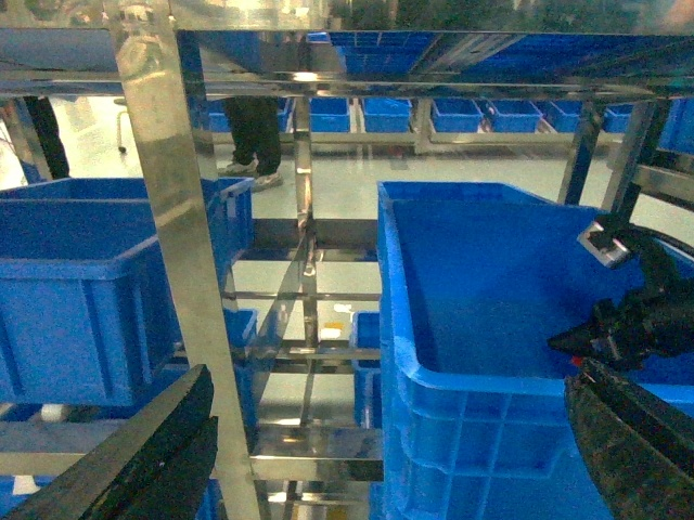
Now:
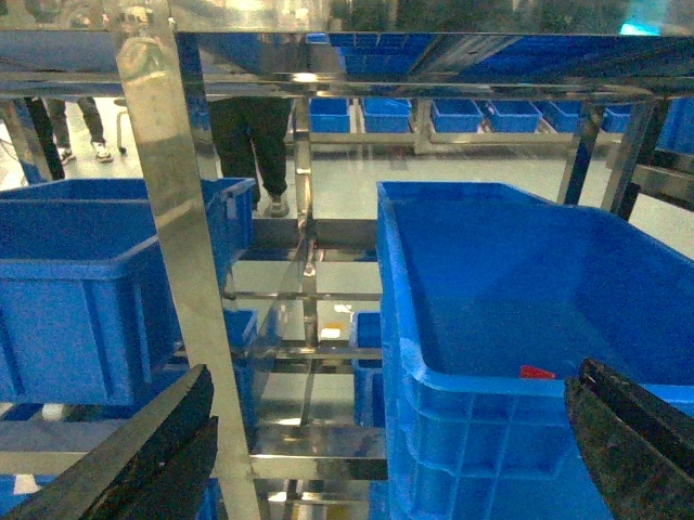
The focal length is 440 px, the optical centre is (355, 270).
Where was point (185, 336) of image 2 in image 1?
[185, 336]
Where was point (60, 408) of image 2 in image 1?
[59, 409]
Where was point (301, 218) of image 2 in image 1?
[302, 217]
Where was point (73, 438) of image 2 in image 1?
[72, 438]
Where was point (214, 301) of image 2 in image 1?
[214, 301]
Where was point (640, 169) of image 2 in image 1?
[641, 169]
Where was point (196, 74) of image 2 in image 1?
[197, 73]
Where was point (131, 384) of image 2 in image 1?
[131, 384]
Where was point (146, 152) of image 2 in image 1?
[146, 151]
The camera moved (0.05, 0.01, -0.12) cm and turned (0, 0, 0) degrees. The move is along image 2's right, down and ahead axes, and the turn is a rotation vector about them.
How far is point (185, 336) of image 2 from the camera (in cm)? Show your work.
Same point in image 1: (185, 336)
Lens distortion: small
Corrected for the turn = (185, 336) rotated by (0, 0, 0) degrees = (185, 336)
Disparity in x = 185 − 185 = 0 px, too small to triangulate
Estimated depth ≈ 35.2 cm
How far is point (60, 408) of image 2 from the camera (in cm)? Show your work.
Same point in image 1: (59, 409)
Lens distortion: small
Corrected for the turn = (59, 409) rotated by (0, 0, 0) degrees = (59, 409)
Disparity in x = 59 − 60 = -1 px, too small to triangulate
Estimated depth ≈ 48.7 cm
